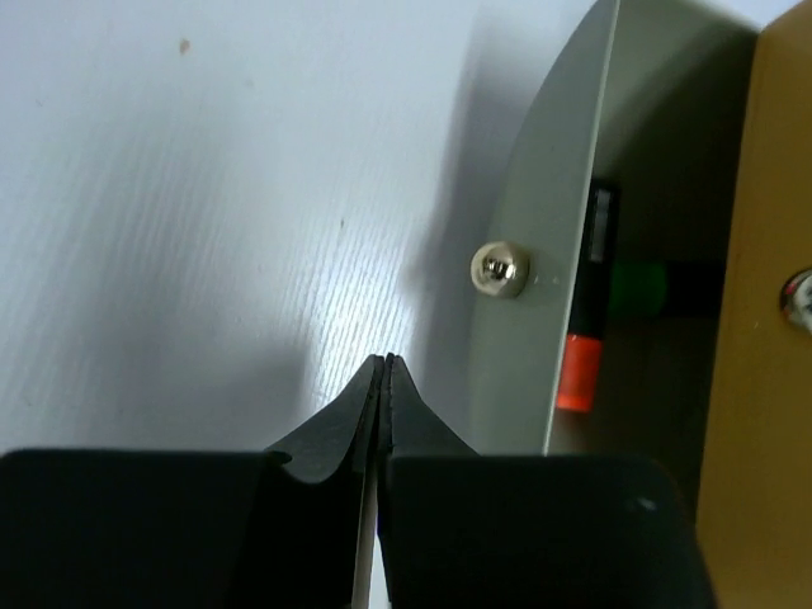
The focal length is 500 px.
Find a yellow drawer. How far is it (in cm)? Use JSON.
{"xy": [741, 190], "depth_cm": 17.1}
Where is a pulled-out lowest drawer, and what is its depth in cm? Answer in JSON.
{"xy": [539, 152], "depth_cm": 19.5}
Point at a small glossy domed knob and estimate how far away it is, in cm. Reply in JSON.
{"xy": [500, 269], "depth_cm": 18.7}
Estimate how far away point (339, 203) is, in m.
0.234
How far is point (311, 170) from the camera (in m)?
0.230
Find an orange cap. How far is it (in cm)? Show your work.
Pixel: (576, 368)
Edge pixels: (572, 411), (586, 336)
Apparent size = sqrt((586 - 572)^2 + (411 - 336)^2) = 76 px
True size ≈ 3.3 cm
Depth = focal length * true size / apparent size = 500 * 3.3 / 76 = 21.7 cm
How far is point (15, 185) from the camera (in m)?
0.195
